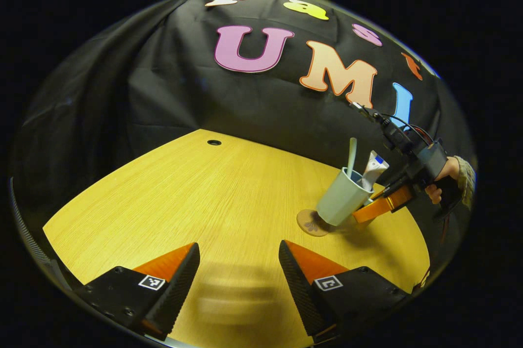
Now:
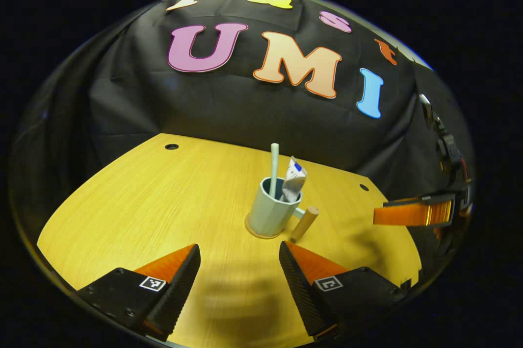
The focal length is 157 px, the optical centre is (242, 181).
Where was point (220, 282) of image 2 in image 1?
[275, 280]
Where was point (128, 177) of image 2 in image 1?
[170, 167]
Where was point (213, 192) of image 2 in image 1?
[262, 190]
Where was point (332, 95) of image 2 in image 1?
[369, 107]
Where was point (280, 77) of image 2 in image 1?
[324, 86]
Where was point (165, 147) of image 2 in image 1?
[207, 142]
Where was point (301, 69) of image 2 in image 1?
[343, 80]
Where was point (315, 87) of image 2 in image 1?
[354, 98]
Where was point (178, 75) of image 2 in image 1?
[224, 72]
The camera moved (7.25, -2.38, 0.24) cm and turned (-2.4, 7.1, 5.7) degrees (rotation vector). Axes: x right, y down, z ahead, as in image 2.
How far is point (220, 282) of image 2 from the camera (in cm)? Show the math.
In image 1: (275, 280)
Lens distortion: too large to triangulate
Estimated depth ≈ 18.8 cm
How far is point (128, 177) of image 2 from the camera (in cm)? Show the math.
In image 1: (170, 167)
Lens distortion: too large to triangulate
Estimated depth ≈ 34.1 cm
